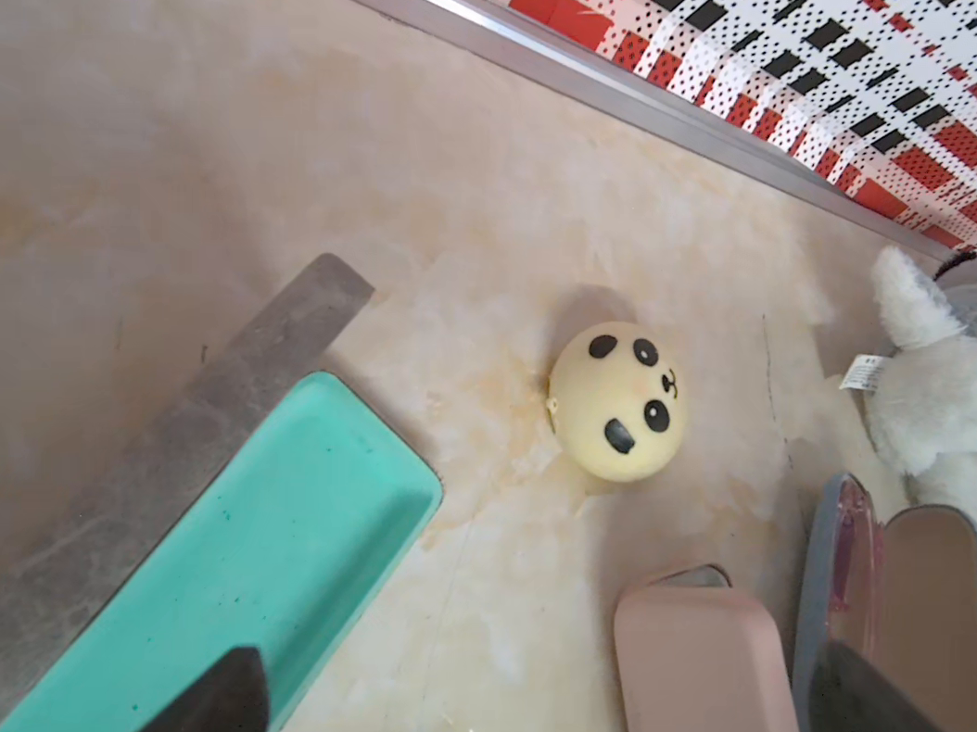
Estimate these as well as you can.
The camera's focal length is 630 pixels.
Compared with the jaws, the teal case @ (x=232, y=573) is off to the left.
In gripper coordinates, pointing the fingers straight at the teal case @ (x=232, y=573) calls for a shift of 10 cm to the left and 7 cm down.
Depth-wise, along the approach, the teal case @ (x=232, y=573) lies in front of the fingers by 8 cm.
